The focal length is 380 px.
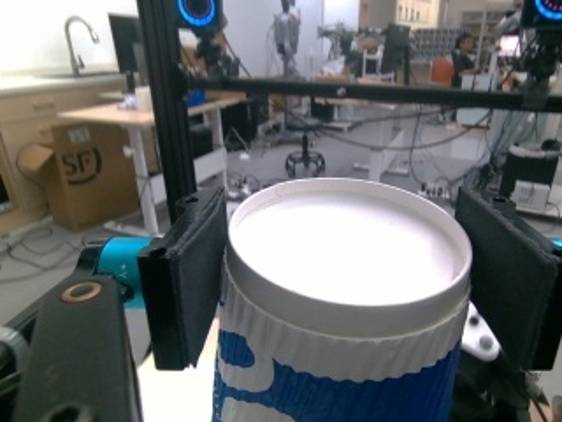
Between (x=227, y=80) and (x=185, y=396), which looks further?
(x=227, y=80)

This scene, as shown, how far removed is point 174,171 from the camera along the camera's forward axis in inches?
52.64

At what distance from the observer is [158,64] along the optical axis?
46.48 inches

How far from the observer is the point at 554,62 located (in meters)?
0.731

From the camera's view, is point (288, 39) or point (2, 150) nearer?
point (2, 150)

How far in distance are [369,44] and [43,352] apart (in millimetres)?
3284

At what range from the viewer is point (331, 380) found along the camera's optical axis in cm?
7.2

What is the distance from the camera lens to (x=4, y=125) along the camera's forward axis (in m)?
2.345

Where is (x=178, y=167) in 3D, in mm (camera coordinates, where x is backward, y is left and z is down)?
(-1326, 347, -147)

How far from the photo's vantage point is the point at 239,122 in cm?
425.6

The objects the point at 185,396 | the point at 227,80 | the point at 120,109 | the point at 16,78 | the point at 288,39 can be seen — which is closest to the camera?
the point at 185,396

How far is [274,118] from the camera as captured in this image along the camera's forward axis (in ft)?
15.237

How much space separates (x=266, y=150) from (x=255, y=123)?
59.3cm

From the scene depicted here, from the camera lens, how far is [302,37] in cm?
413.1

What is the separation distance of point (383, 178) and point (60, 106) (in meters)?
2.404

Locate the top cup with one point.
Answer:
(348, 291)

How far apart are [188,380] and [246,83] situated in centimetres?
82.8

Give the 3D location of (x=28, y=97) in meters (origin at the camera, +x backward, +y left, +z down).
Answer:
(-2.440, 1.542, -0.697)
